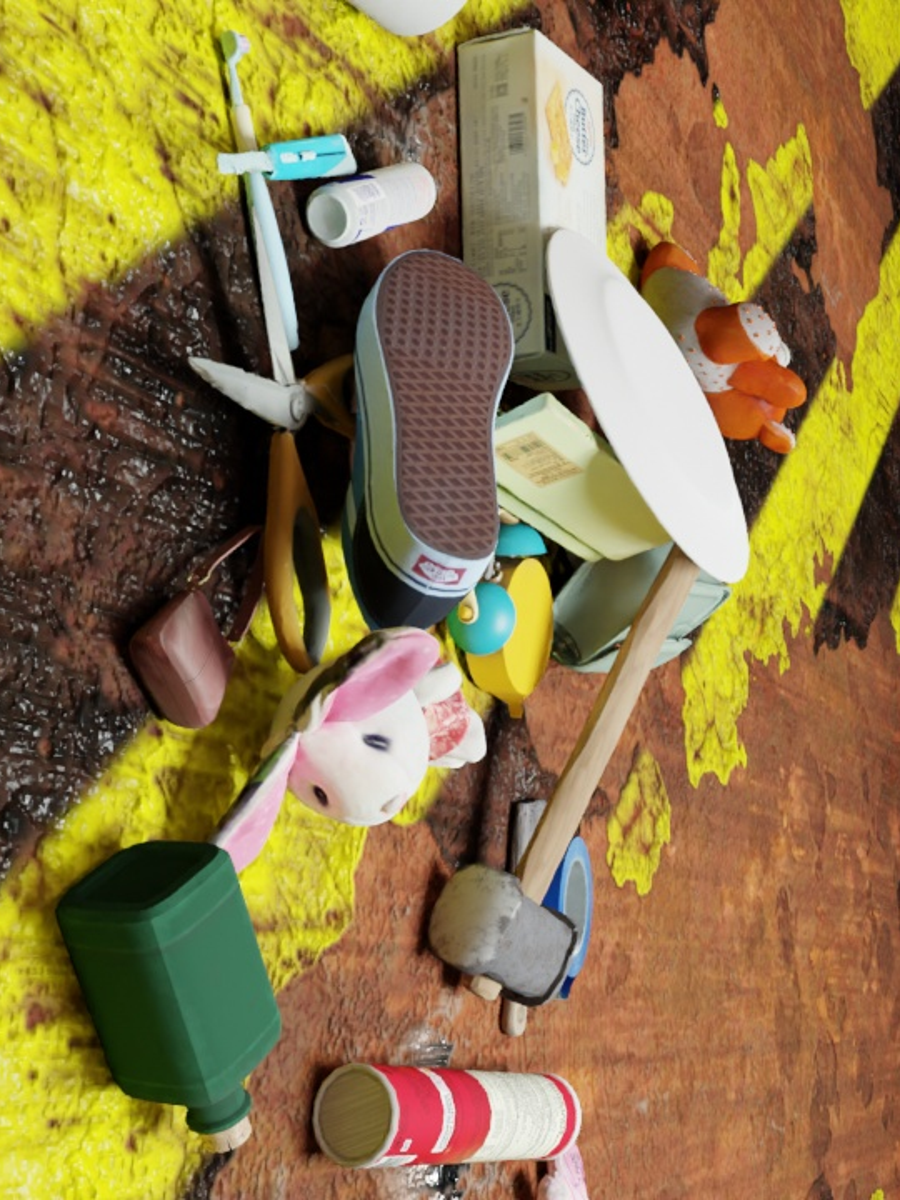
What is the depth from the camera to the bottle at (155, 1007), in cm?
64.0
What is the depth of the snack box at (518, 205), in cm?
98.8
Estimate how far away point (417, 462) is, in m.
0.752
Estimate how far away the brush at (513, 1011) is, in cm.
97.2
